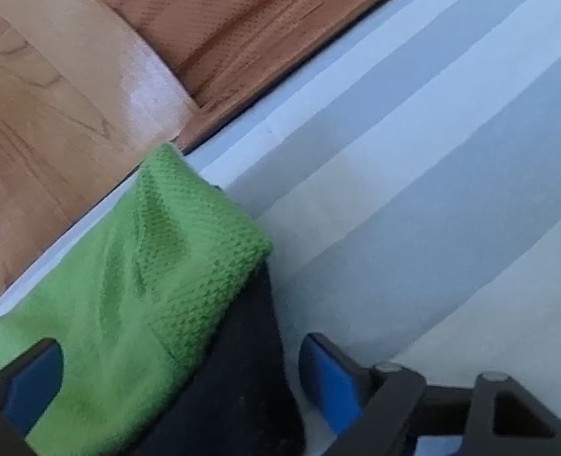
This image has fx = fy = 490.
pixel (60,38) camera distance (cm)	43
true distance pixel (480,417) to pixel (49,139) (cm)	50
measured distance pixel (47,188) to pixel (553,455) (cm)	52
pixel (109,0) distance from pixel (24,233) (cm)	27
nearer item, pixel (480,417) vs pixel (24,233)	pixel (480,417)
pixel (109,0) distance from viewpoint (cm)	42
